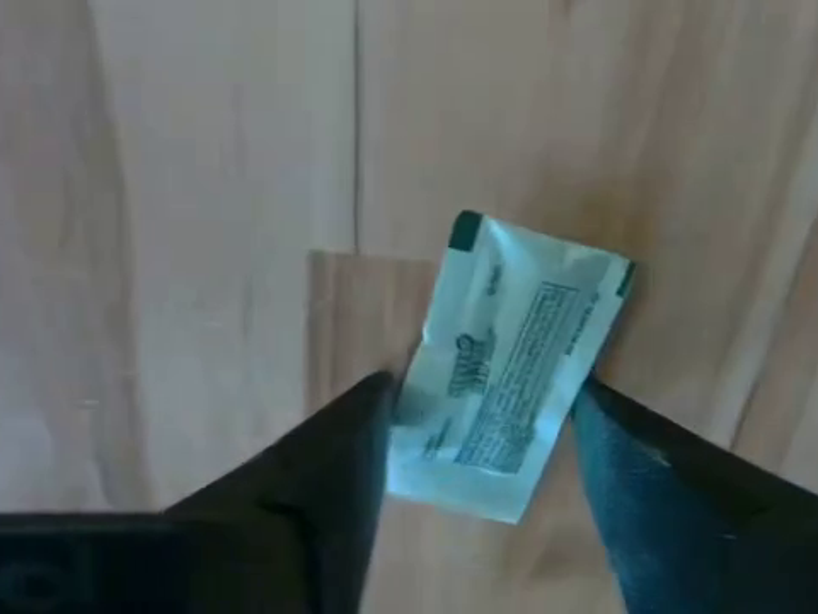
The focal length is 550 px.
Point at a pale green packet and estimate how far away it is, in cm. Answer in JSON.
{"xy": [530, 289], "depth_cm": 9.6}
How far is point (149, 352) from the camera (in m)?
0.10
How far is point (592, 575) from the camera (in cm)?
12.9
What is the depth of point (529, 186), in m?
0.09
